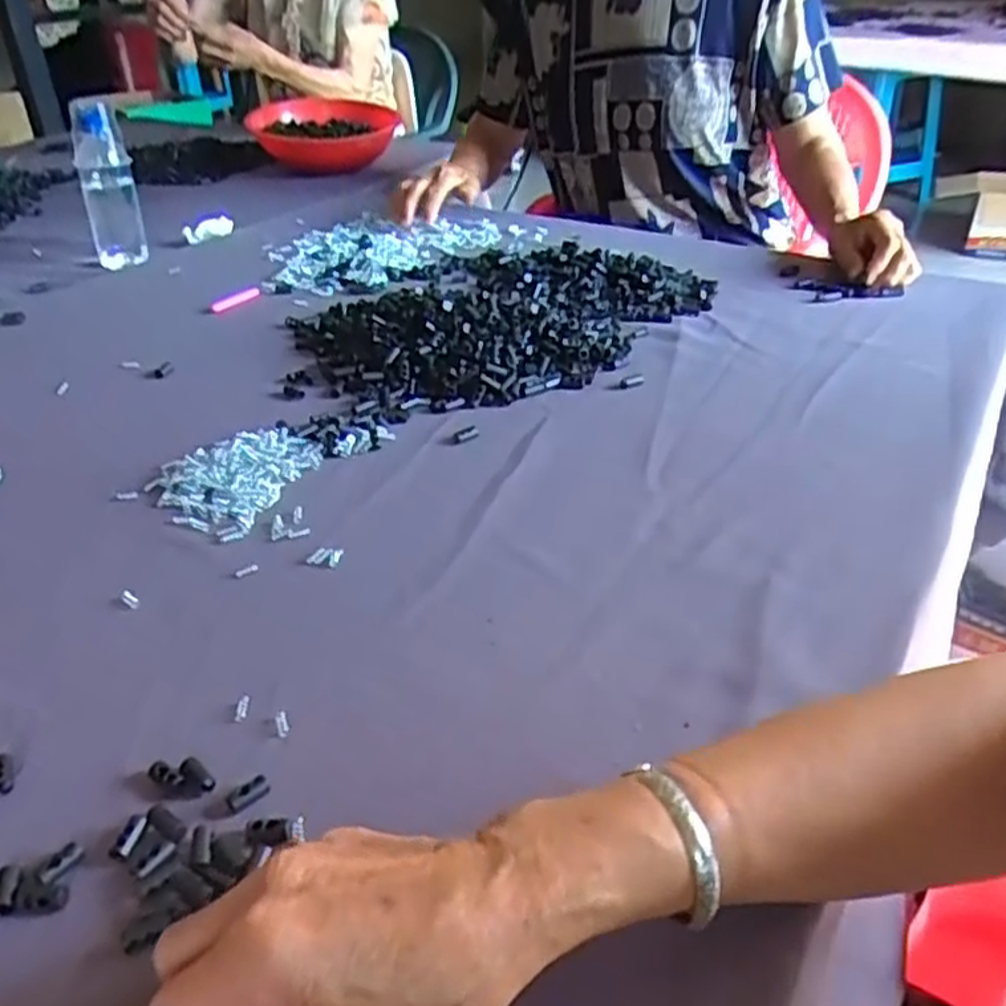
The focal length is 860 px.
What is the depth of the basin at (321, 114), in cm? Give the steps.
Opposite edges: (244, 125), (393, 139)
Real size ≈ 24.9 cm
Apparent size = √((393 - 244)² + (139 - 125)²) = 150 px
Distance from the camera = focal length · real size / apparent size = 860 · 24.9 / 150 = 142.8 cm
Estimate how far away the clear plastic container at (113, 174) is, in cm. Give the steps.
Opposite edges: (86, 100), (126, 267)
Real size ≈ 20.2 cm
Apparent size = √((126 - 86)² + (267 - 100)²) = 172 px
Distance from the camera = focal length · real size / apparent size = 860 · 20.2 / 172 = 101.0 cm
